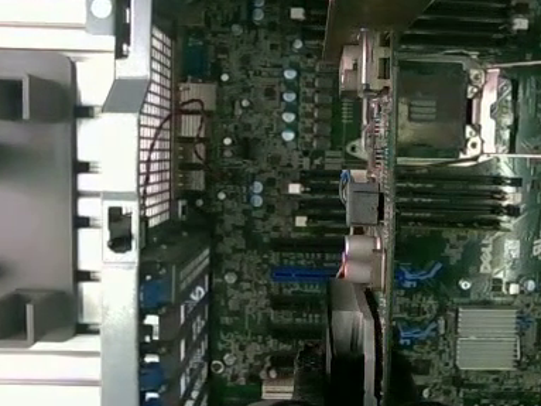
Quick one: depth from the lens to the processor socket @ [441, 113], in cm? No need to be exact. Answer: It's roughly 38 centimetres from the lens.
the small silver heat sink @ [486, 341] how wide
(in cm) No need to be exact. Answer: About 4 centimetres across.
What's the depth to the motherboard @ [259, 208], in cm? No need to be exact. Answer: Somewhere near 39 centimetres.
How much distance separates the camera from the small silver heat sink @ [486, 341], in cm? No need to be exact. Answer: 39 centimetres.
